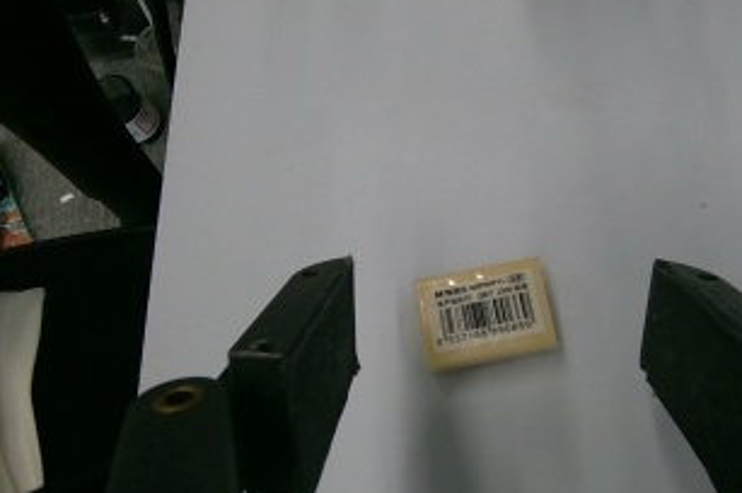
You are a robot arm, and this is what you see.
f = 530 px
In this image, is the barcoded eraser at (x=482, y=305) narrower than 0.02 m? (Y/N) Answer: N
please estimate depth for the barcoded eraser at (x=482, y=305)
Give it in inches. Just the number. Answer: 5.1
